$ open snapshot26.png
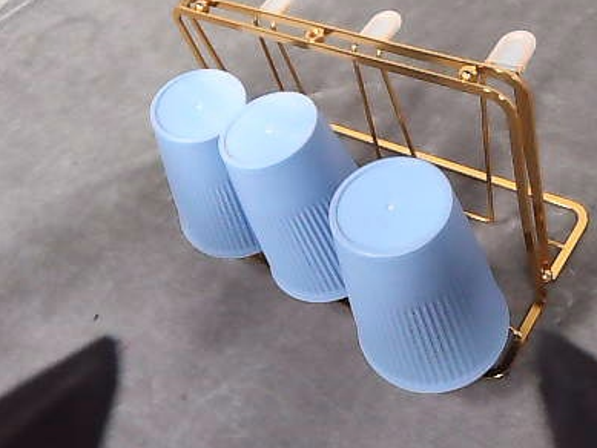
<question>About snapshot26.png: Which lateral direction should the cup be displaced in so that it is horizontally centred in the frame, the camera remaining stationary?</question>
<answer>Left</answer>
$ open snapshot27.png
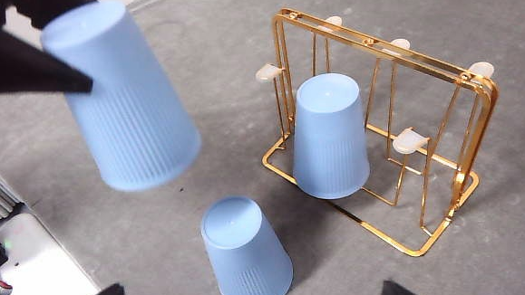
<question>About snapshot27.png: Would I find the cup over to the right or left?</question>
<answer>Left</answer>
